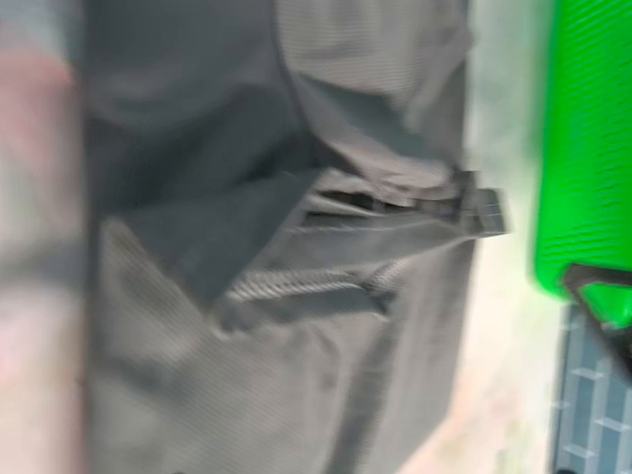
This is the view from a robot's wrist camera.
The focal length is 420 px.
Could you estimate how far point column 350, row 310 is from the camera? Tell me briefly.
It's 16.4 centimeters away.

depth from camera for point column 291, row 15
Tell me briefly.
That's 16.0 centimeters.

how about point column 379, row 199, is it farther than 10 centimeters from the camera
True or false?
True.

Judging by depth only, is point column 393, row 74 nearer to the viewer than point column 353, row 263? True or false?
False.

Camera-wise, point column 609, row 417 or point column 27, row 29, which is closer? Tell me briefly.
Closer: point column 27, row 29

